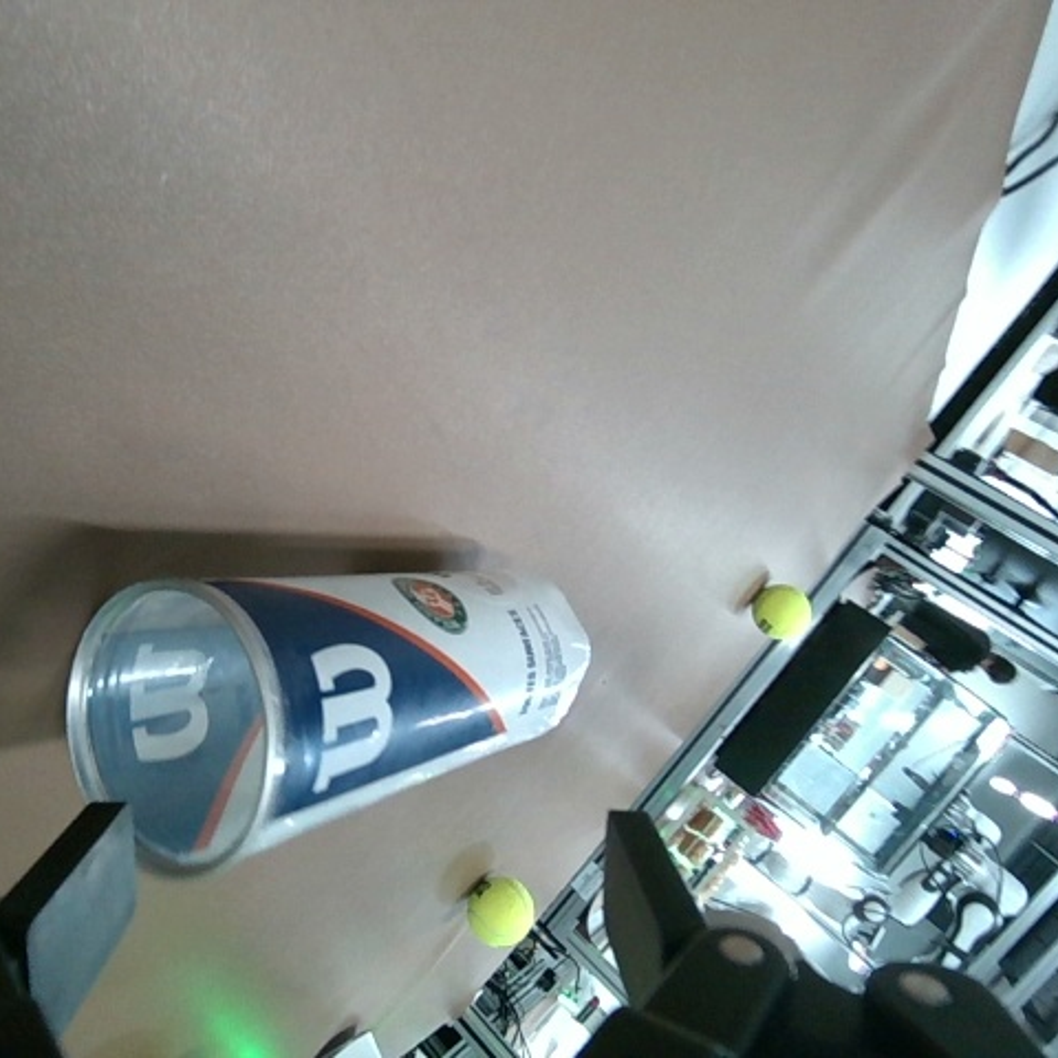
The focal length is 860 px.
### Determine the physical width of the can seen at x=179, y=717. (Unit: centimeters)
7 cm

